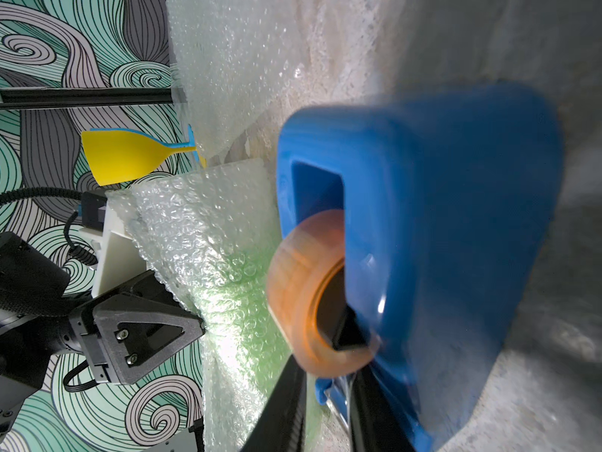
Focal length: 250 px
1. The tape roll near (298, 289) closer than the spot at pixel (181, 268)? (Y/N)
Y.
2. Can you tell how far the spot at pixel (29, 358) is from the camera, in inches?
The spot at pixel (29, 358) sits about 10.5 inches away.
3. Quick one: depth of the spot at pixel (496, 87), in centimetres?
5.6 centimetres, roughly.
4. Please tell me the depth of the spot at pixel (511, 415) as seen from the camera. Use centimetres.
I'd say 7.8 centimetres.
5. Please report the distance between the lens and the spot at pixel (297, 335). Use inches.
Somewhere near 2.5 inches.
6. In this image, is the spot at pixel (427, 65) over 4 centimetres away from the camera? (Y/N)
Y.
